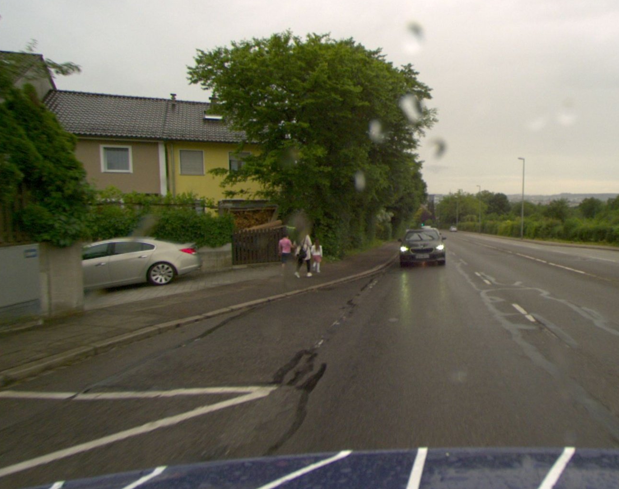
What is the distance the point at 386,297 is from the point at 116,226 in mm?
9257

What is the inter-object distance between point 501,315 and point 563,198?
54.4 meters

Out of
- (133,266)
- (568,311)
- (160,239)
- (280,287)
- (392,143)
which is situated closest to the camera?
(568,311)

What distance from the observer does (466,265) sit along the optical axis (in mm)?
17189

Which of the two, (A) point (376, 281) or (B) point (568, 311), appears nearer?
(B) point (568, 311)

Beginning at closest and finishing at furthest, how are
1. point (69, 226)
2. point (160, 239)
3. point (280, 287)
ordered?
point (69, 226) → point (280, 287) → point (160, 239)

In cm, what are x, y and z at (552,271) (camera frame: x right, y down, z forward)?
(866, 99, 1385)

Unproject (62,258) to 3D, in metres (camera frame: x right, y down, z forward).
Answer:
(-3.90, 0.22, 8.70)

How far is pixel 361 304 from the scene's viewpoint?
9728 millimetres

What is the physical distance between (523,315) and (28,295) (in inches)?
311

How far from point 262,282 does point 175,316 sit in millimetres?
4554

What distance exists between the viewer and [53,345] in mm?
7289

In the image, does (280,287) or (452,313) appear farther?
(280,287)

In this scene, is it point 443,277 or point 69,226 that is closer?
point 69,226

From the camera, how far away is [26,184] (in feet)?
26.1

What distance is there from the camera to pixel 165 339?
782 centimetres

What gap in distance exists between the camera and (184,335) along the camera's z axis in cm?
799

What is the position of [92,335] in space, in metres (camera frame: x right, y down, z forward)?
(-3.08, 1.37, 7.76)

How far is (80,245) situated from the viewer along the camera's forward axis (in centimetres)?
883

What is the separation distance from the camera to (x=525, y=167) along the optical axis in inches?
1902

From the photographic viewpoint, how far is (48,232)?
8.21 meters

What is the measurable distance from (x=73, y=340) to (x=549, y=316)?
758 centimetres

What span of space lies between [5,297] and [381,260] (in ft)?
48.7
